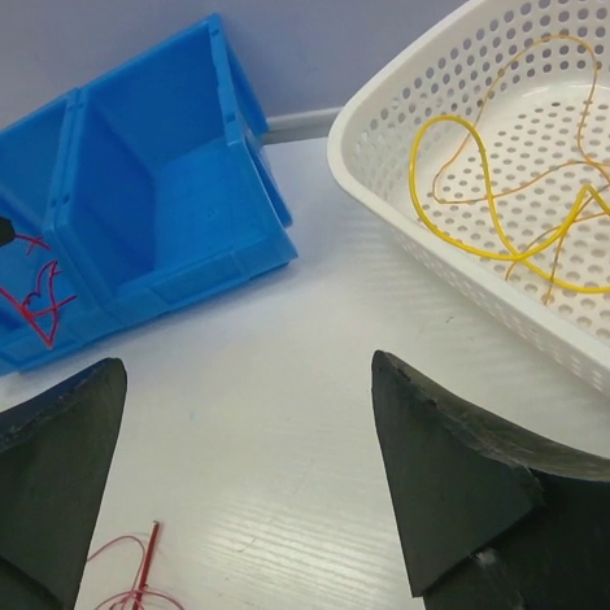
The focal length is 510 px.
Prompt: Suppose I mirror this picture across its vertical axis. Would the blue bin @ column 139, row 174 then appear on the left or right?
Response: Right.

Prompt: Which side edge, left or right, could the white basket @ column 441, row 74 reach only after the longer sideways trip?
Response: Left.

